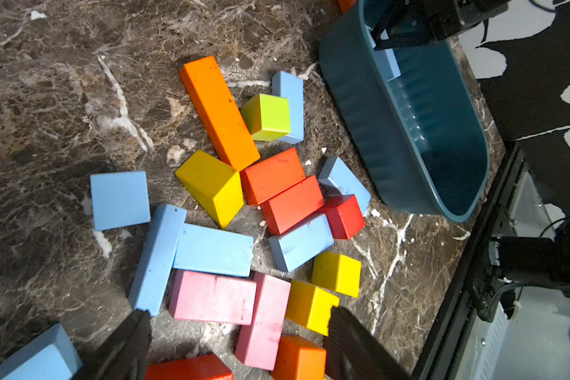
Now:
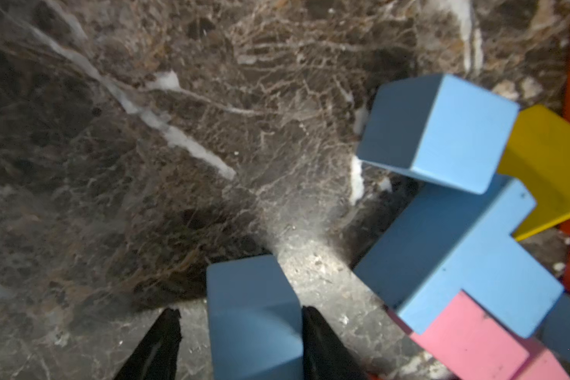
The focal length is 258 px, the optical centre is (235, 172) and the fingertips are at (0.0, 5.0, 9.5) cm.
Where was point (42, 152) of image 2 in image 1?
out of view
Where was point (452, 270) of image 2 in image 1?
[156, 267]
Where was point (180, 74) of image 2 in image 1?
out of view
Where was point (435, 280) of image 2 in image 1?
[148, 279]
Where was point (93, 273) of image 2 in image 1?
out of view
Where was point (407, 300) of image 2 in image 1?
[138, 298]
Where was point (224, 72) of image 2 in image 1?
out of view
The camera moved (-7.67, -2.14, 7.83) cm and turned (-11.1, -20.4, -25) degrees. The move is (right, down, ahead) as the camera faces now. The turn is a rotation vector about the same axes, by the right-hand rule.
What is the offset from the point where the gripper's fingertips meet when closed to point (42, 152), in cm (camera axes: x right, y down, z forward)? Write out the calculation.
Same point in image 1: out of view, so can't triangulate
Estimated depth ≈ 9.2 cm
Right of the camera = (x - centre x) · depth / focal length = (42 - 235) · 9.2 / 258 = -6.9 cm
Down from the camera = (y - centre y) · depth / focal length = (152 - 172) · 9.2 / 258 = -0.7 cm
Offset = (right, down, depth) - fingertips = (-6.9, -0.7, 9.2) - (0.0, 5.0, 9.5) = (-6.9, -5.7, -0.3) cm
Between the fingers? no
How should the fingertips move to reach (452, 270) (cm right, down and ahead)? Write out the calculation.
Same point in image 1: (156, 267)
Lens distortion: small
With the camera's turn undone = (156, 267) rotated by (11.1, 20.4, 25) degrees = (230, 192)
Disparity in x = 230 - 452 = -222 px
Pixels from centre = 230 - 235 = -5 px
Depth = (focal length · move right - pixels from centre · move ahead) / disparity = (258 · (-7.67) - (-5) · 7.83) / (-222) = (-1978.86 - (-39.15)) / (-222) = -1939.71 / (-222) = 8.7 cm
Right of the camera ≈ 7.4 cm
Down from the camera ≈ 3.1 cm
Offset = (right, down, depth) - fingertips = (7.4, 3.1, 8.7) - (0.0, 5.0, 9.5) = (7.4, -1.9, -0.8) cm
Between the fingers? no
